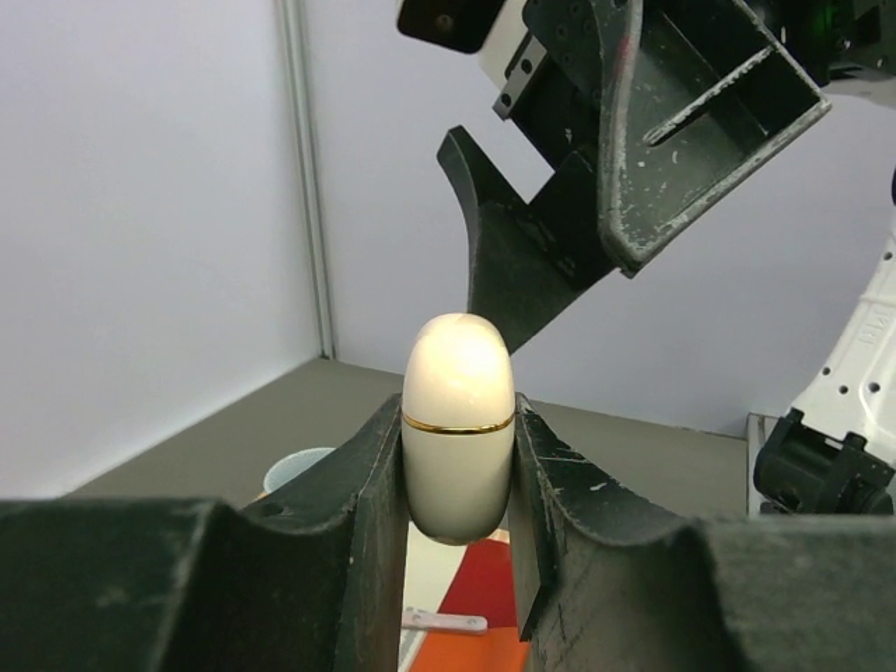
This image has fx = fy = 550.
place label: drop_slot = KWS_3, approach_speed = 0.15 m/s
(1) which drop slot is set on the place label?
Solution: The drop slot is set to KWS_3.
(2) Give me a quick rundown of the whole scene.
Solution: A dark gripper in the foreground pinches a glossy cream object with rounded ends, while another dark, scuffed gripper reaches in from the upper right. Behind them is a grey-brown surface with plain pale walls, and part of a white and black robot arm shows at the right edge. Below the held object there's a patch of red, orange and cream with a small pale handle-like piece on it.
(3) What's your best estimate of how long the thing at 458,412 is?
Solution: 0.048 m
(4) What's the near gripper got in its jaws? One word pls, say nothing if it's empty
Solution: Capsule
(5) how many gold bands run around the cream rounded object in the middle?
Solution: There is one gold band around it.
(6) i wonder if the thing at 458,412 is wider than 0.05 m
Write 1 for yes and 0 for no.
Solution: 0
